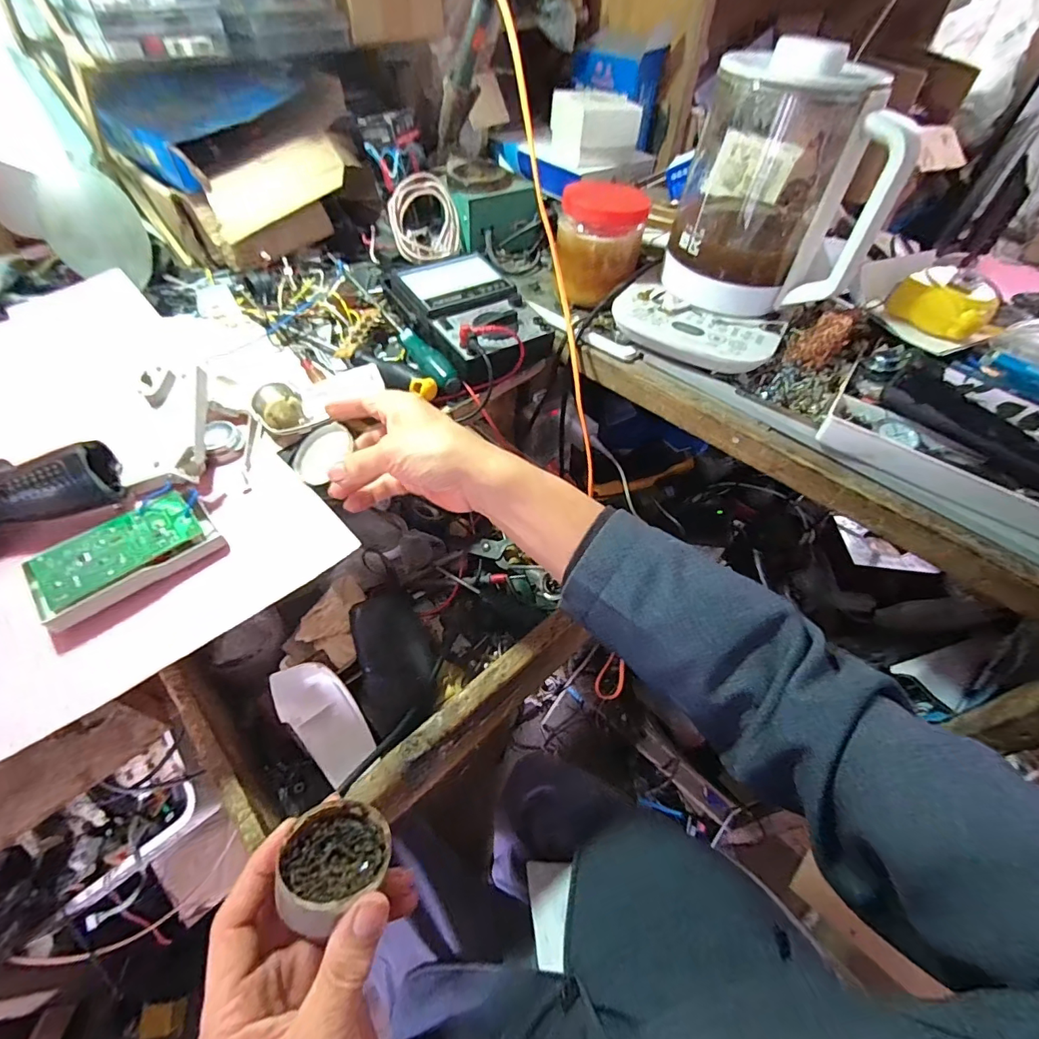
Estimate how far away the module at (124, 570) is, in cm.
35.7
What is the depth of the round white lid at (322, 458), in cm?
41.8
